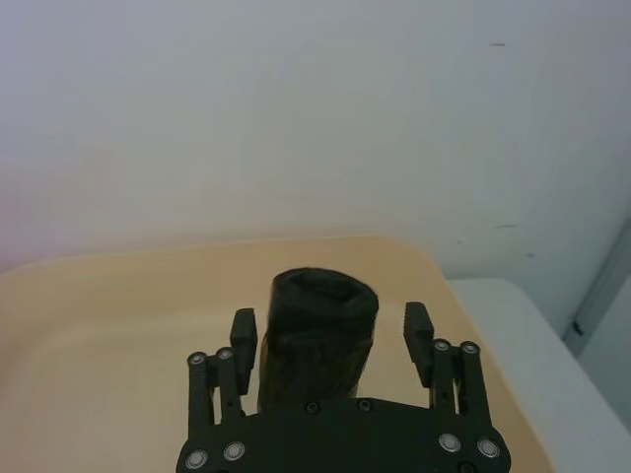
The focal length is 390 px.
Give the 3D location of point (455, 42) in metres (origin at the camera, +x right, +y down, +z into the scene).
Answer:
(0.091, -0.128, 0.252)

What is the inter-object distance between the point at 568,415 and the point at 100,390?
343 mm

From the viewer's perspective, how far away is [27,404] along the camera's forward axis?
0.950ft

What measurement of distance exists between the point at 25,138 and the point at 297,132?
0.209 m

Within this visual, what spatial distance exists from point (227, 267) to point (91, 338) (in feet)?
0.453

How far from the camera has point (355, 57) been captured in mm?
258

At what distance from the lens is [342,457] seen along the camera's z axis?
0.100 m

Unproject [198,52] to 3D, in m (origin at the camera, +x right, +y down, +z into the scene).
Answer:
(-0.079, -0.122, 0.255)

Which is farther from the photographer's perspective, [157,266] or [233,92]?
[157,266]

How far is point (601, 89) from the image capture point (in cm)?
27.2

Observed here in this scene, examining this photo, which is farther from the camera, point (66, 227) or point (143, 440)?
point (66, 227)

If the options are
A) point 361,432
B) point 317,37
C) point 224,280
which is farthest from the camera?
point 224,280

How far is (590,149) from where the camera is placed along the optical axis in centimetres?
30.3

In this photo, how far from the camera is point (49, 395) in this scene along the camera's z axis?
296mm

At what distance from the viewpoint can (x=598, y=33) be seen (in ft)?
0.818

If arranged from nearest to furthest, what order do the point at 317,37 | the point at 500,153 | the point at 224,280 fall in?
the point at 317,37
the point at 500,153
the point at 224,280

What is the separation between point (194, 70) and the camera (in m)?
0.263

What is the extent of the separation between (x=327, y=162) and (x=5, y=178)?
10.54 inches

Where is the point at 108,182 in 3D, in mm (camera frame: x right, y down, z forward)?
(-173, -45, 320)

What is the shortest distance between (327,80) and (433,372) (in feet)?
0.669

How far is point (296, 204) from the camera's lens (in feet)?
1.094

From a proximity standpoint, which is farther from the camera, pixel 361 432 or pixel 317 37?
pixel 317 37

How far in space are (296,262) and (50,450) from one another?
21.9cm
